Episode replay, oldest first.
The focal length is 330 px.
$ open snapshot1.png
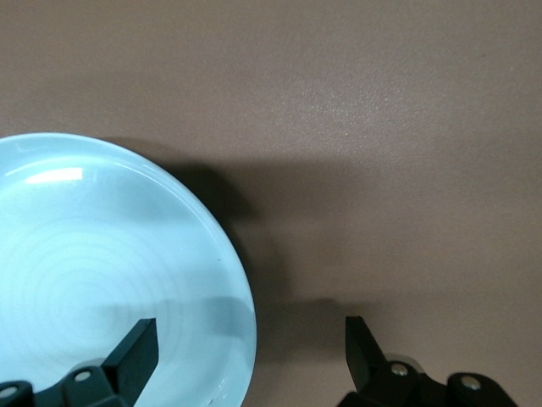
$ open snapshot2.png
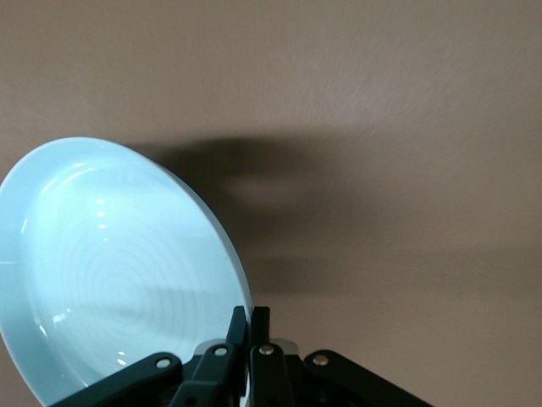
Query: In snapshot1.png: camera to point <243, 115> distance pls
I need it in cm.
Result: approximately 15.6 cm
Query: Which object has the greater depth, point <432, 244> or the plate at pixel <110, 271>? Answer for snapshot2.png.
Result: point <432, 244>
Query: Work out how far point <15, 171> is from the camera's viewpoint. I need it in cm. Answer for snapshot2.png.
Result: approximately 16.3 cm
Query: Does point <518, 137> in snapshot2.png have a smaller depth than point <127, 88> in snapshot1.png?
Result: no
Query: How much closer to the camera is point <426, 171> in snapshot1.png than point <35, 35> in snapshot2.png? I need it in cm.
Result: 6.5 cm
